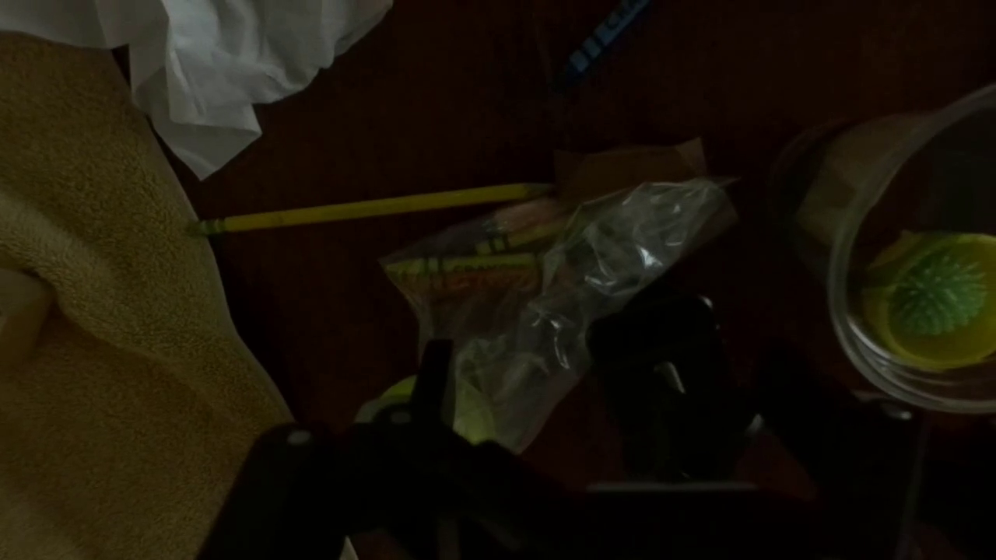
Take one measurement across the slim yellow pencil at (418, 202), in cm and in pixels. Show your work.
Real span ≈ 16.9 cm
Edge pixels: (197, 228), (551, 187)
Span in pixels = √((551 - 197)² + (228 - 187)²) = 356 px
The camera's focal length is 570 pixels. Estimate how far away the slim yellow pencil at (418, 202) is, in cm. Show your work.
Depth = focal length · real span / span in pixels = 570 · 16.9 / 356 = 27.1 cm
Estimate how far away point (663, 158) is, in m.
0.234
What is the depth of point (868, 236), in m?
0.248
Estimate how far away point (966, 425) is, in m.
0.290
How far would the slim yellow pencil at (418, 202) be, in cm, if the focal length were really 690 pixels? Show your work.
Depth = focal length · real span / span in pixels = 690 · 16.9 / 356 = 32.8 cm
